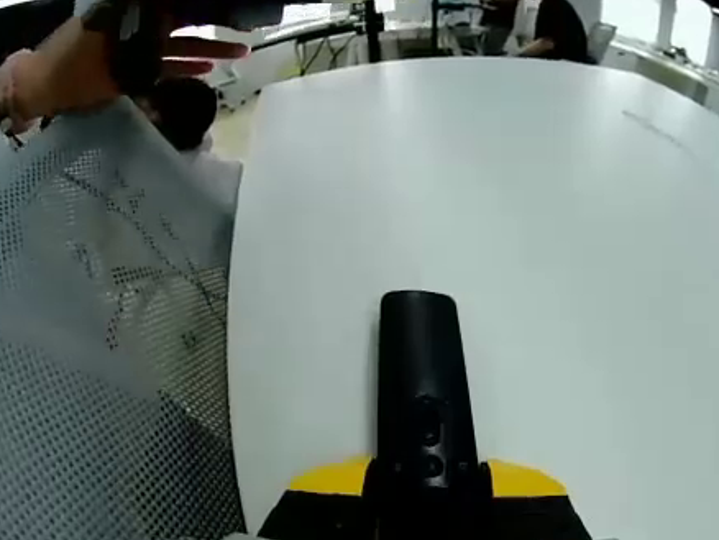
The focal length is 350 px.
distance the white table at (603, 266) to the remote control at (425, 455): 15.9 centimetres
camera-to-remote control at (425, 455) distance: 10.0 centimetres
closer: the surface at (531, 243) or the surface at (685, 105): the surface at (531, 243)
distance from camera to the white table at (603, 266): 17.2 centimetres
